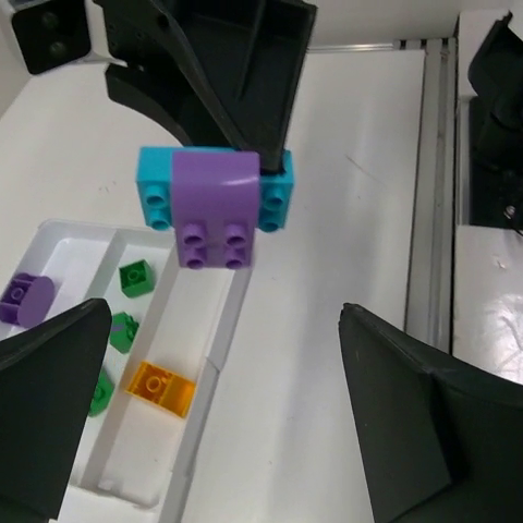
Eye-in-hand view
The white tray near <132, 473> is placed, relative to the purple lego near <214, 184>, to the left in this shot.
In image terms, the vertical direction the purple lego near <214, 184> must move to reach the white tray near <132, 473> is down.
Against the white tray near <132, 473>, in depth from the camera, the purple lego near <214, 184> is closer.
